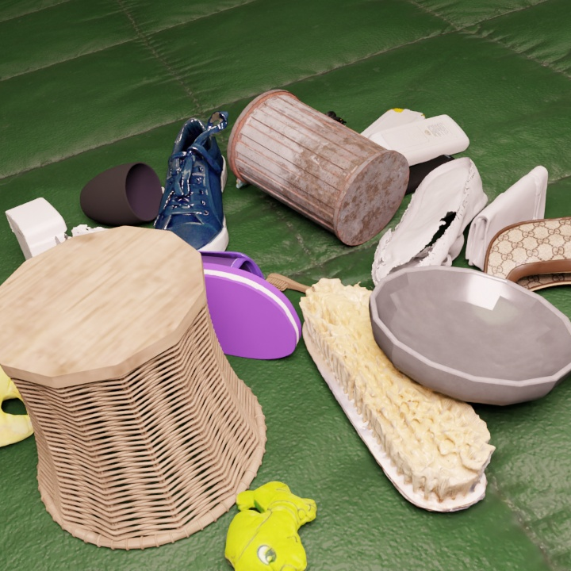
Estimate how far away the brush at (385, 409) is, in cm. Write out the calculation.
Edges: (307, 289), (481, 499)
Actual size parallel to the image plane ≈ 25.2 cm
Size in the image = √((481 - 307)² + (499 - 289)²) = 273 px
Focal length ≈ 730 px
Distance = focal length × actual size / size in the image = 730 × 25.2 / 273 = 67.4 cm
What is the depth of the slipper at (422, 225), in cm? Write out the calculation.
Edges: (468, 157), (376, 285)
Actual size parallel to the image plane ≈ 17.6 cm
Size in the image = √((468 - 376)² + (285 - 157)²) = 158 px
Distance = focal length × actual size / size in the image = 730 × 17.6 / 158 = 81.3 cm
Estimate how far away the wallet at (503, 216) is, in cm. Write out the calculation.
Edges: (465, 252), (547, 185)
Actual size parallel to the image plane ≈ 11.7 cm
Size in the image = √((547 - 465)² + (252 - 185)²) = 106 px
Distance = focal length × actual size / size in the image = 730 × 11.7 / 106 = 80.6 cm
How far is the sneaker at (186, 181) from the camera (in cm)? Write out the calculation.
Edges: (193, 118), (194, 248)
Actual size parallel to the image plane ≈ 17.5 cm
Size in the image = √((194 - 193)² + (248 - 118)²) = 130 px
Distance = focal length × actual size / size in the image = 730 × 17.5 / 130 = 98.3 cm
